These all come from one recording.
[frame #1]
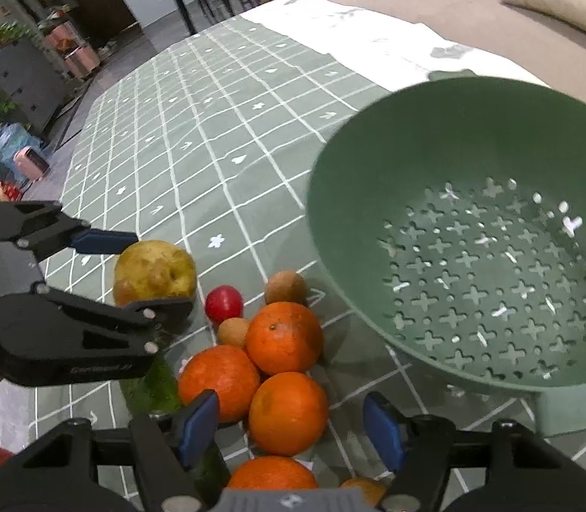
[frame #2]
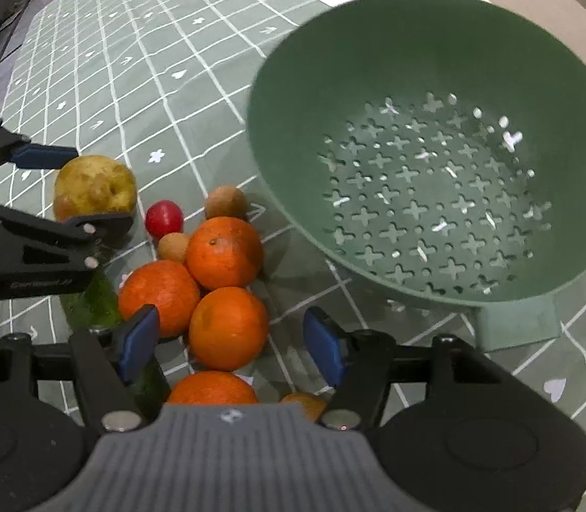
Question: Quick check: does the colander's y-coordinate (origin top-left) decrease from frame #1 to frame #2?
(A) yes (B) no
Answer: A

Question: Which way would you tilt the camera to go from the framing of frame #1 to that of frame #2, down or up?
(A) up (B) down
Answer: B

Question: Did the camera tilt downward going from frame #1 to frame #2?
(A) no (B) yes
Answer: B

